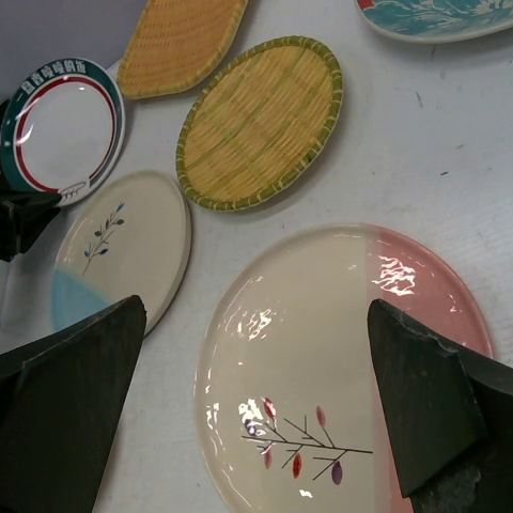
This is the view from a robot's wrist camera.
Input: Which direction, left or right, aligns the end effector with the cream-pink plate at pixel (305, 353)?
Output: right
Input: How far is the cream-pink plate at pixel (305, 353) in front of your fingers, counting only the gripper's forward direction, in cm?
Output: 5cm
